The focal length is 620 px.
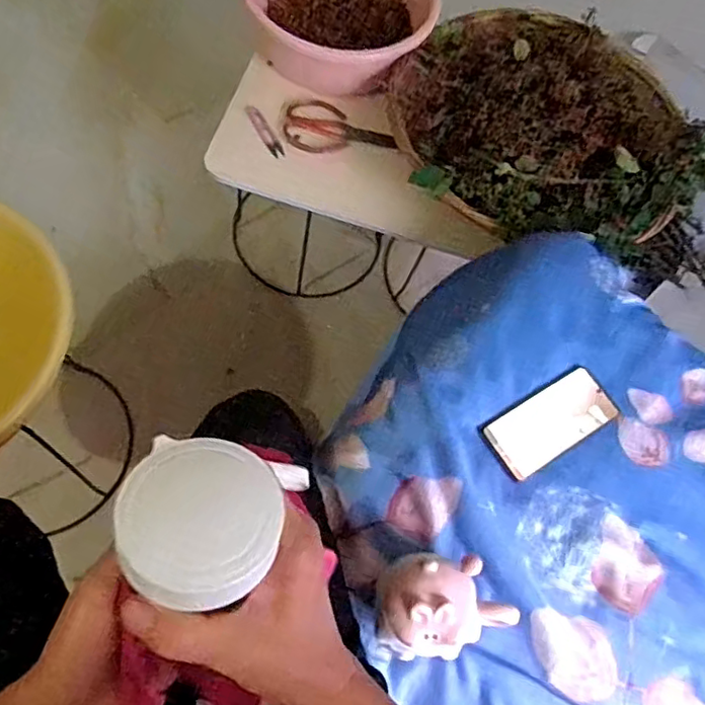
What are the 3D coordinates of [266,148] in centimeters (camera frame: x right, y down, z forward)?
(-13.7, -32.7, 99.2)

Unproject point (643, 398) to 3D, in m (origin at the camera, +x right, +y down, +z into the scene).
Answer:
(0.348, 0.055, 0.739)

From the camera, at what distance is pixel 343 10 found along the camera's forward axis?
1.057m

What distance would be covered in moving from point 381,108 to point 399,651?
79.1cm

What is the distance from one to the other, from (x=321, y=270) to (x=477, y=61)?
0.576m

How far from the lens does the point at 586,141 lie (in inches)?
37.37

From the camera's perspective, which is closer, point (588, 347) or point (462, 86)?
point (588, 347)

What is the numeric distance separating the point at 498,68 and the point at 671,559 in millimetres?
730

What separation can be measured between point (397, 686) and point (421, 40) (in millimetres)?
916

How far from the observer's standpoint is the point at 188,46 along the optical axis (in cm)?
180.9

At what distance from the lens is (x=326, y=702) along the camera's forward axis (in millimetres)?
323

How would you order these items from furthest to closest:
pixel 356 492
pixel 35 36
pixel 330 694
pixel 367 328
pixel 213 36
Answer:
pixel 213 36
pixel 35 36
pixel 367 328
pixel 356 492
pixel 330 694

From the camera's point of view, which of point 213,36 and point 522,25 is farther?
point 213,36

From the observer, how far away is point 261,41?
1031mm

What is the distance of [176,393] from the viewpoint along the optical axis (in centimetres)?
131.5

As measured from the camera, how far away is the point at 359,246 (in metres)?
1.421

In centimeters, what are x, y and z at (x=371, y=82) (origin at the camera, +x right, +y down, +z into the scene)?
(3.0, -43.9, 100.7)

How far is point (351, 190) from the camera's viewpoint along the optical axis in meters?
0.978

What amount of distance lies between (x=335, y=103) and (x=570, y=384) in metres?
0.597

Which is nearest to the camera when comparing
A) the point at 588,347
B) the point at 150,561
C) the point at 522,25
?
the point at 150,561

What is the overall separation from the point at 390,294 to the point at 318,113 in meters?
0.483

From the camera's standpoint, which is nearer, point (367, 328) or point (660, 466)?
point (660, 466)

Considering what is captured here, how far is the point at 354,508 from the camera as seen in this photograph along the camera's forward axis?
0.668 m
